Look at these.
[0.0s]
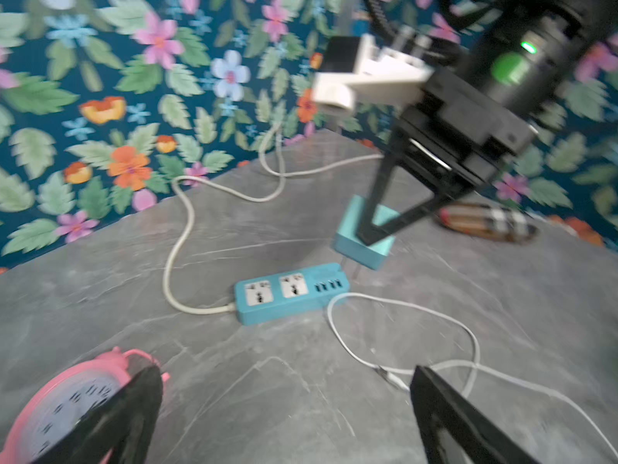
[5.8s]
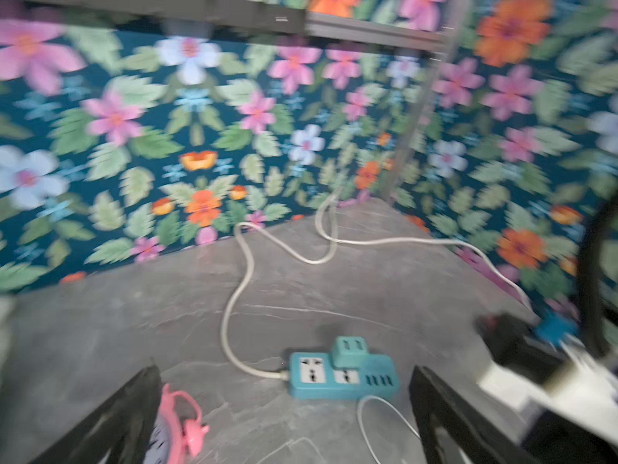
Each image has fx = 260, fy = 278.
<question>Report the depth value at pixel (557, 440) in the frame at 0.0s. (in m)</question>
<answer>0.287 m or so.</answer>
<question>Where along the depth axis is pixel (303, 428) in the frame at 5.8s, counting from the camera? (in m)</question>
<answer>Looks like 0.342 m.</answer>
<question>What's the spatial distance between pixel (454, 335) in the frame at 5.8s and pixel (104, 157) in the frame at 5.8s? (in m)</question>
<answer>I get 0.682 m.</answer>
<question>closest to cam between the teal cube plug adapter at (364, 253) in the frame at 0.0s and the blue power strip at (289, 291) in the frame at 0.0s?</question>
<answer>The closer one is the teal cube plug adapter.</answer>
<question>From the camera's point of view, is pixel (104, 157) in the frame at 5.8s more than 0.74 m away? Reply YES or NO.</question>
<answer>NO.</answer>
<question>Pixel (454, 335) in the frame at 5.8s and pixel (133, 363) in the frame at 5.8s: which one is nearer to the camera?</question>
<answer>Closer: pixel (133, 363) in the frame at 5.8s</answer>
